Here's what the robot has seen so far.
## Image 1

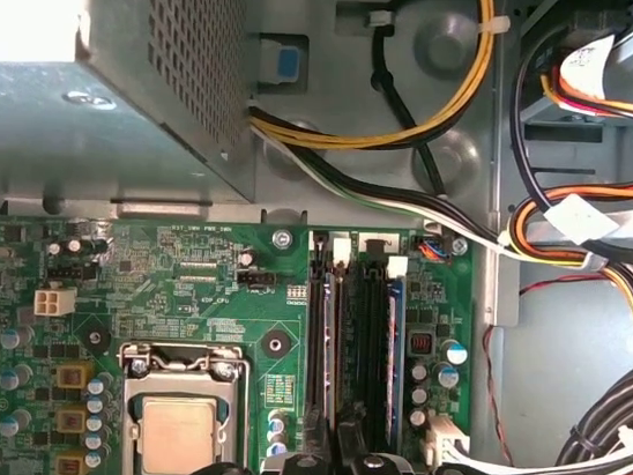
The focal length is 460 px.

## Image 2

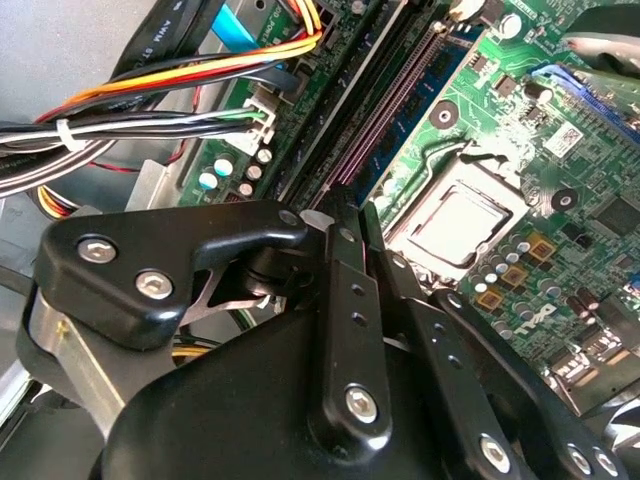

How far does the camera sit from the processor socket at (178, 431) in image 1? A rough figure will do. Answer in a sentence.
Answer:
The camera sees the processor socket at (178, 431) in image 1 at a depth of 7 inches.
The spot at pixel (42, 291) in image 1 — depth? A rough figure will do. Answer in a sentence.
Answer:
The range from the camera to the spot at pixel (42, 291) in image 1 is 7 inches.
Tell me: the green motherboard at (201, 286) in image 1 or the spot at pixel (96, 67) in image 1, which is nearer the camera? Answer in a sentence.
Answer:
In the comparison between the green motherboard at (201, 286) in image 1 and the spot at pixel (96, 67) in image 1, the closer to the camera is the spot at pixel (96, 67) in image 1.
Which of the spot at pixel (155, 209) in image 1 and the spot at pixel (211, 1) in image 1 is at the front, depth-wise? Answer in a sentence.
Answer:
Comparing how far the spot at pixel (155, 209) in image 1 and the spot at pixel (211, 1) in image 1 are from the camera, the nearer is the spot at pixel (211, 1) in image 1.
